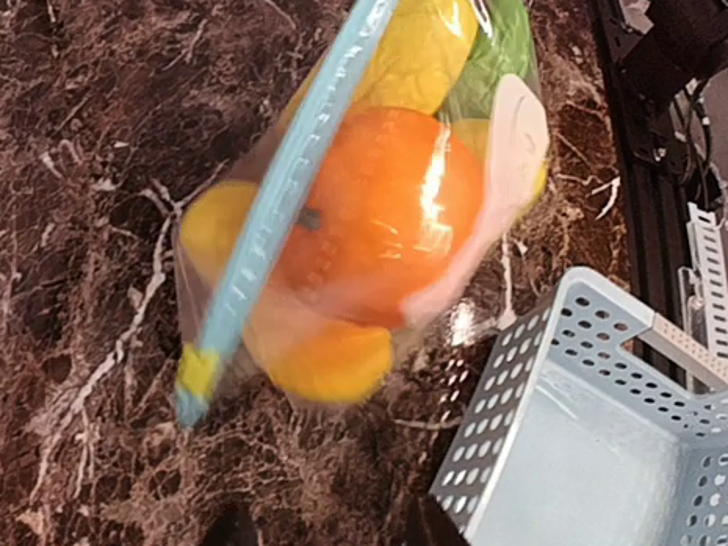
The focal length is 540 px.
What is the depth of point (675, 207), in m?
0.408
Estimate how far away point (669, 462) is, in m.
0.301
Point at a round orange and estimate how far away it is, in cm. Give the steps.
Pixel: (392, 204)
Opposite edges: (314, 185), (454, 251)
Span in the image = sqrt((454 - 314)^2 + (251 - 185)^2) = 155 px
Actual span: about 4.8 cm
Distance from the camera = focal length * actual span / span in the image = 540 * 4.8 / 155 = 16.7 cm
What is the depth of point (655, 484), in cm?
29.4
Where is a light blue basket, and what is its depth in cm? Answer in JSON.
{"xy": [605, 488], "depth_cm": 28.7}
